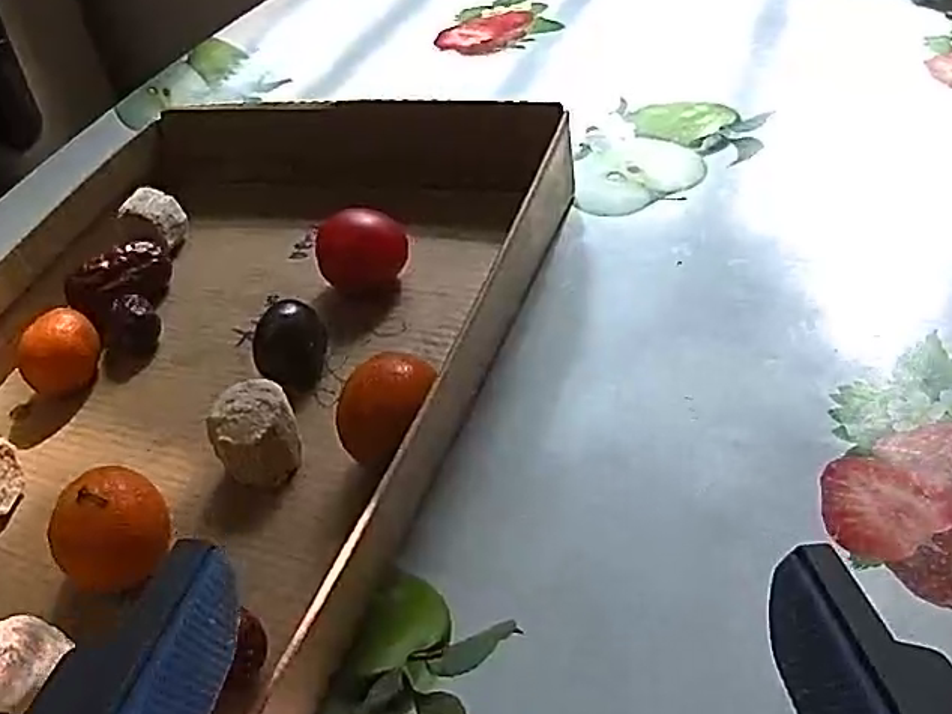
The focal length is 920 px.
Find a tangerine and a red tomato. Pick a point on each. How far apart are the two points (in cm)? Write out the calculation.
Tangerine: at (383, 394), depth: about 24.0 cm
Red tomato: at (359, 251), depth: about 30.6 cm
Gap in the image plane: about 4.5 cm
Depth gap = 30.6 - 24.0 = 6.6 cm
Straight-line distance = sqrt(gap in the image plane^2 + depth gap^2) = sqrt(4.5^2 + 6.6^2) = 8.0 cm
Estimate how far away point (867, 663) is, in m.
0.084
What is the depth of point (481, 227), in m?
0.339
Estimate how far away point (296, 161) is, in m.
0.383
